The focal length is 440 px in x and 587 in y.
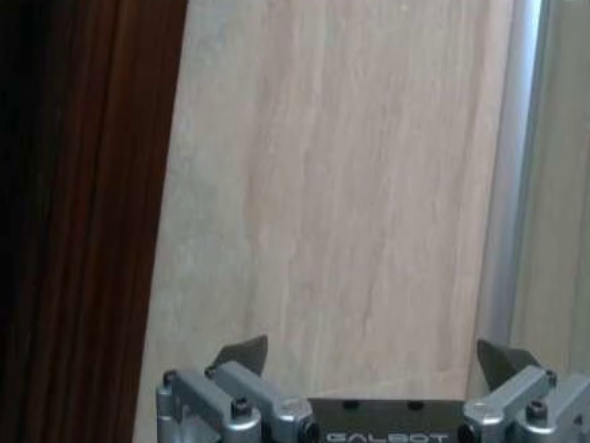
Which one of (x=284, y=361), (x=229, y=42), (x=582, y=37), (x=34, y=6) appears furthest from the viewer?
(x=582, y=37)

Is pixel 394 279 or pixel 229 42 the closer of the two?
pixel 229 42

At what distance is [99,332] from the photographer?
0.317 m

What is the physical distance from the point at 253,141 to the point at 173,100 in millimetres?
78

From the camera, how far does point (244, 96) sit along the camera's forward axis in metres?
0.371

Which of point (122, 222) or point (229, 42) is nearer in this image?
point (122, 222)

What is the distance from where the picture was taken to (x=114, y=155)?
0.310 metres

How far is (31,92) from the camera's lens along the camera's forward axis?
0.997ft

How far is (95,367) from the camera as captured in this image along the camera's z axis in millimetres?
319

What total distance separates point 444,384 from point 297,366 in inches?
10.53

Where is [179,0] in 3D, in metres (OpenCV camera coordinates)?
(-0.078, -0.115, 0.314)

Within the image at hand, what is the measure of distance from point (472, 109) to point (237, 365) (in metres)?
0.507

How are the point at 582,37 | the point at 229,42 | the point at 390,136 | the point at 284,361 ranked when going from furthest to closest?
1. the point at 582,37
2. the point at 390,136
3. the point at 284,361
4. the point at 229,42

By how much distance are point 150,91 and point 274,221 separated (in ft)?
0.444

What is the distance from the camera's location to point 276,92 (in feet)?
1.272

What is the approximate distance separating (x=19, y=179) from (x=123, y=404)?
0.130m

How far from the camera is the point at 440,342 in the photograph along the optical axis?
579mm

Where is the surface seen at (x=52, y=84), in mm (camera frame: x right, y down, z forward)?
(-154, -66, 303)

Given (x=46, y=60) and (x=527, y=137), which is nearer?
(x=46, y=60)

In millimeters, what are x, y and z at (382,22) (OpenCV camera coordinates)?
(93, -158, 454)

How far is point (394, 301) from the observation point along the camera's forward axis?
509mm

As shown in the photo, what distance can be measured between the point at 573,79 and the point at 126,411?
61.7cm

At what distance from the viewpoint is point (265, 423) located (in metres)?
0.139
